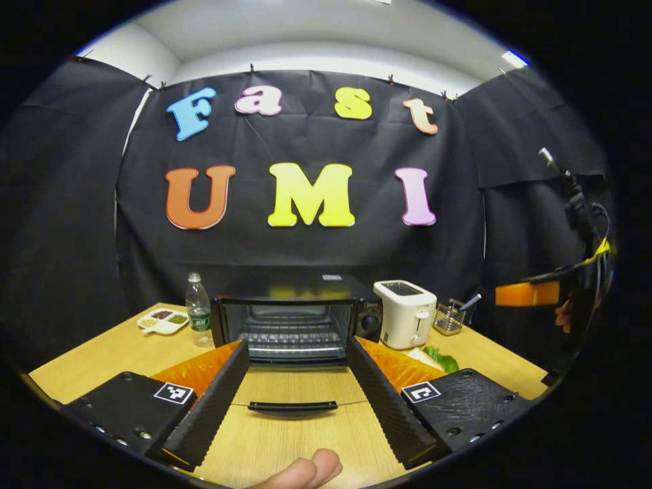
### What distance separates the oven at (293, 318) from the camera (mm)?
Around 558 millimeters.

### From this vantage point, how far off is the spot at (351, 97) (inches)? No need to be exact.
About 34 inches.

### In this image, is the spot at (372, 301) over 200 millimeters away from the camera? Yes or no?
yes

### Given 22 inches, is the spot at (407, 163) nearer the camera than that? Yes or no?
no

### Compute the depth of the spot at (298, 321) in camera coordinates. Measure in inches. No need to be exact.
Somewhere near 21 inches.

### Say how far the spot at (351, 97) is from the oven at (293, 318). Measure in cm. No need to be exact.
I'd say 114 centimeters.

